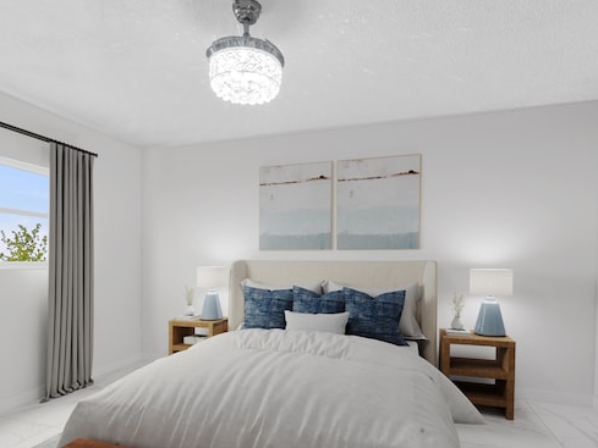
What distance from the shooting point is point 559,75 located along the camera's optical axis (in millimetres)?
2756

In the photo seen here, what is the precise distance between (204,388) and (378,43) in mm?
2111

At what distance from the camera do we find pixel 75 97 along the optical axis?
10.1 ft

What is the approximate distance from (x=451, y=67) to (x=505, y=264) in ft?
5.74

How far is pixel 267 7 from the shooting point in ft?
6.47

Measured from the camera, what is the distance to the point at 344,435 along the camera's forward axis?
139 centimetres

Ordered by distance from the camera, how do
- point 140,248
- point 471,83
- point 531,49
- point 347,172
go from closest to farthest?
1. point 531,49
2. point 471,83
3. point 347,172
4. point 140,248

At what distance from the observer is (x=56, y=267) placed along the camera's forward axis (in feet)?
10.6

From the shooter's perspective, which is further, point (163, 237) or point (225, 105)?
point (163, 237)

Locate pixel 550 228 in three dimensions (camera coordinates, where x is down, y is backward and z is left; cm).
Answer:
(5, -331, -212)

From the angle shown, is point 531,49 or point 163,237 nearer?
point 531,49

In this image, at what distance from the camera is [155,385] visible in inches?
69.4

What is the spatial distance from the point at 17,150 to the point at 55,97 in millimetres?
539

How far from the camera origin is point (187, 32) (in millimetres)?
2182

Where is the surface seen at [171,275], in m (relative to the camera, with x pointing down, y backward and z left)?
(0.59, -4.39, 1.46)

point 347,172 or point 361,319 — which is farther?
point 347,172

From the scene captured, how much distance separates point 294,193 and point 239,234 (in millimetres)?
756

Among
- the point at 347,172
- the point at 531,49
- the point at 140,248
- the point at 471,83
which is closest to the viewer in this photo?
the point at 531,49

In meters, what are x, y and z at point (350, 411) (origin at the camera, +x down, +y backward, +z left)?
(0.74, -1.50, -0.20)

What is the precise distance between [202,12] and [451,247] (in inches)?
107

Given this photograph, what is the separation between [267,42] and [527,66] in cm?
182

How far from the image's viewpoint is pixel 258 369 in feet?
6.20

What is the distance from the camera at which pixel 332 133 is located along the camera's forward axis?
3.91 meters
